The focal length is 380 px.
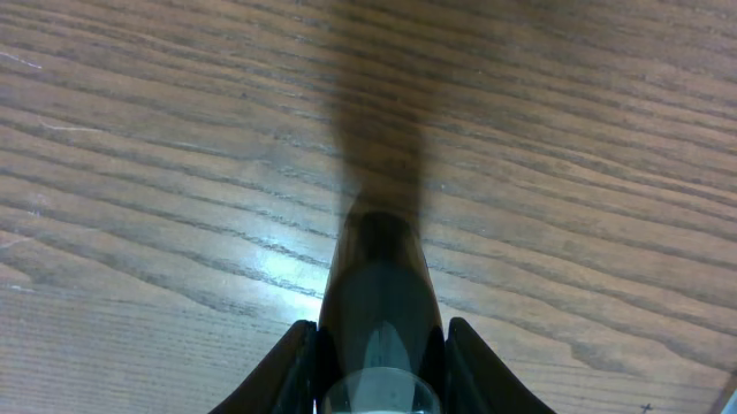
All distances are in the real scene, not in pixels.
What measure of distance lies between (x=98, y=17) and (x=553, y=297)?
0.208 m

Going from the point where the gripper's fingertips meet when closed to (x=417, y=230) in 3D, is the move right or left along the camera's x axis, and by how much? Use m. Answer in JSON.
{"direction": "right", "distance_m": 0.020}

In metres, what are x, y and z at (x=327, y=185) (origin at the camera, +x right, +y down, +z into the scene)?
(-0.017, -0.009, 0.148)

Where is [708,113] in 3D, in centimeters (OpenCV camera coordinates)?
(12.8, -3.6, 14.1)

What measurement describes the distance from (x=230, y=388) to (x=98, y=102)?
135 mm

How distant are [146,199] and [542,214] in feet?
0.525

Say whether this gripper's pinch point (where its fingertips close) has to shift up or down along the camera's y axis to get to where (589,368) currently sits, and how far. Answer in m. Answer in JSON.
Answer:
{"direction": "down", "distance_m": 0.042}

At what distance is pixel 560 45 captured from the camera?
0.134 meters

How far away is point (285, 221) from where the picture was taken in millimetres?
152

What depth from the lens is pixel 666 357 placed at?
173mm

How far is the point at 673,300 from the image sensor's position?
0.164m

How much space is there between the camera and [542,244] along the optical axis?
0.156m

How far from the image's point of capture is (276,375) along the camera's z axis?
66 millimetres

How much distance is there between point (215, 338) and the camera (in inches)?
6.60

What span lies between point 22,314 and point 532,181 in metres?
0.226

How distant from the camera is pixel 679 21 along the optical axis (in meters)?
0.132

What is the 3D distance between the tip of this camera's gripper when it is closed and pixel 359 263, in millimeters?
20

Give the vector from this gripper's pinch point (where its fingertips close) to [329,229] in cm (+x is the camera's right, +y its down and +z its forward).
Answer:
(-1.6, -2.5, 5.8)

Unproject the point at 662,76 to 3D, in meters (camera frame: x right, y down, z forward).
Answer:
(0.108, -0.049, 0.137)

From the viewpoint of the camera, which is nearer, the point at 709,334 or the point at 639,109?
the point at 639,109

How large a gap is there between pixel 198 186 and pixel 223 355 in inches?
3.13

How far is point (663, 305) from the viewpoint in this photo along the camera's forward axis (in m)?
0.165

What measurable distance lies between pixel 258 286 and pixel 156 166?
63 mm

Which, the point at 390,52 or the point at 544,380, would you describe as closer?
the point at 390,52
